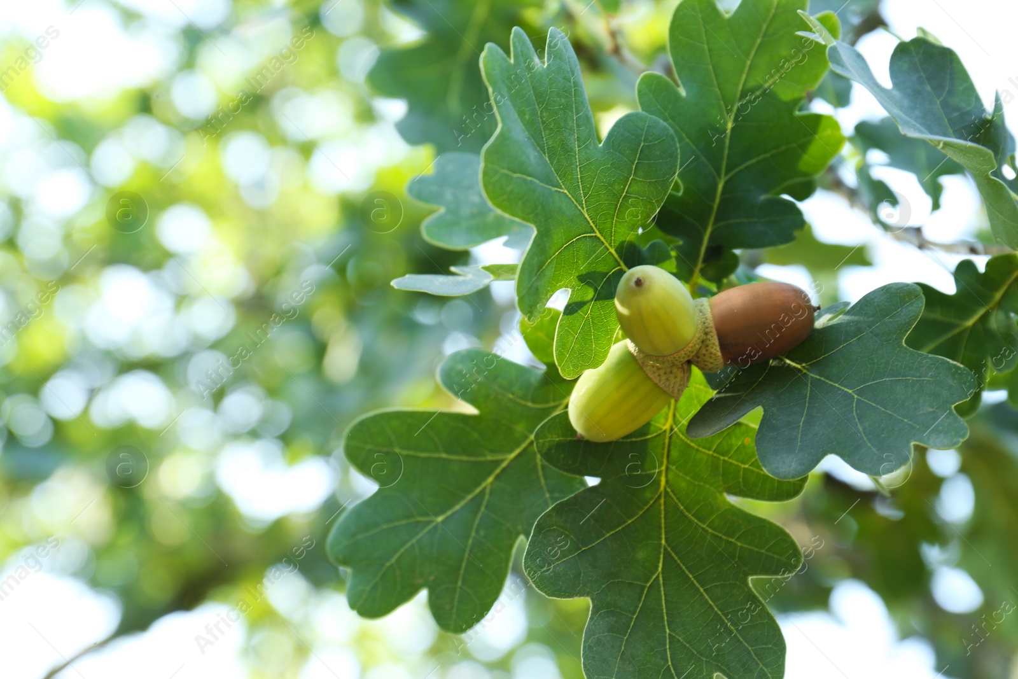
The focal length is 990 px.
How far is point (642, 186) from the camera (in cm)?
20.0
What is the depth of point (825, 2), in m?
0.30
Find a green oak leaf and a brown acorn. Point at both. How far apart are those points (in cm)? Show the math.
Green oak leaf: pixel (572, 190), depth ~ 19.4 cm
Brown acorn: pixel (761, 321), depth ~ 19.5 cm
Difference in the image plane ~ 4.5 cm
Depth difference = 19.5 - 19.4 = 0.1 cm
Distance = sqrt(difference in the image plane**2 + depth difference**2) = sqrt(4.5**2 + 0.1**2) = 4.5 cm
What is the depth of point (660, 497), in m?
0.22
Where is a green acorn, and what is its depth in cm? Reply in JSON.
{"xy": [615, 398], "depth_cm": 20.1}
